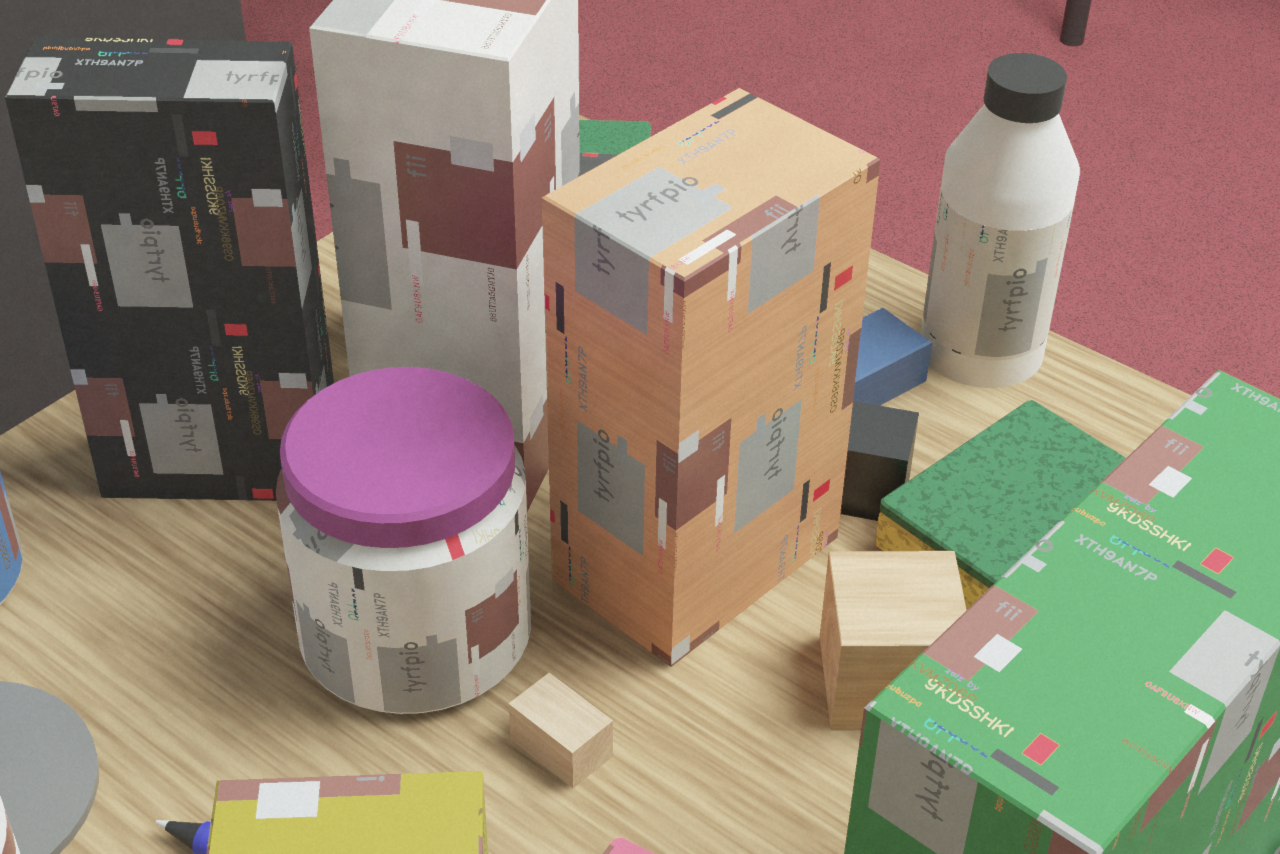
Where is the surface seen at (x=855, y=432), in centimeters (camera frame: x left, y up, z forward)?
(-8.2, -0.2, 72.2)

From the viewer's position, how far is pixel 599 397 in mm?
625

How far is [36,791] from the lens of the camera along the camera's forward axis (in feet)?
2.058

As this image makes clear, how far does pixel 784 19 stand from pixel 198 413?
1.647 metres

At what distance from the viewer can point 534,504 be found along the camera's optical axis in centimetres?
73.9

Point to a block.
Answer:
[876,457]

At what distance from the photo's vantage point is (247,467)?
72.6 centimetres

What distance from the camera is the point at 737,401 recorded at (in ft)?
2.033

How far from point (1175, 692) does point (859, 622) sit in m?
0.226

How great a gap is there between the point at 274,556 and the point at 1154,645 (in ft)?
1.268

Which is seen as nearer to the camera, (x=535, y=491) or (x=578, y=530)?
(x=578, y=530)

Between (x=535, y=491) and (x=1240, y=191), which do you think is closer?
(x=535, y=491)

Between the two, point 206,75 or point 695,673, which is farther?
point 695,673

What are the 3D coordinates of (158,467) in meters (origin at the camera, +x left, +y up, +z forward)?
(0.184, -0.015, 0.727)

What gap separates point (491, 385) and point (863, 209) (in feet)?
0.517

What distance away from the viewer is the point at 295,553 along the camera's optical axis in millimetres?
623

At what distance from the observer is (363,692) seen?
0.648m

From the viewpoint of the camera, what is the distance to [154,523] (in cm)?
72.8
